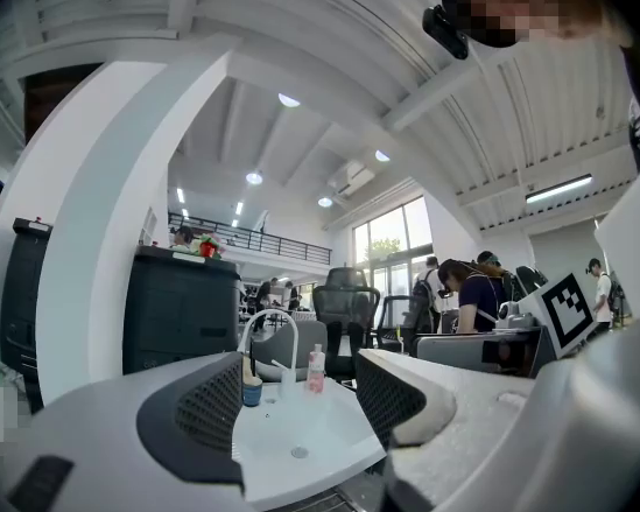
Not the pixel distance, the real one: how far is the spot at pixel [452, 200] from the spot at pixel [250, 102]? 5.05 metres
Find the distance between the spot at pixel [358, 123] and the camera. 1.33 metres
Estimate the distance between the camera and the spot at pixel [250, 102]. 3.52 metres
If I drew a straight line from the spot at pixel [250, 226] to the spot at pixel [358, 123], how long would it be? 5.79 metres
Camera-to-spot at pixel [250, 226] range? 6.30 metres
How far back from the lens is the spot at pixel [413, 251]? 5.17 metres
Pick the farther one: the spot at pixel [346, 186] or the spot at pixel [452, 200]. the spot at pixel [346, 186]
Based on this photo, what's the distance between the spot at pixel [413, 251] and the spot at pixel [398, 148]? 4.25 metres
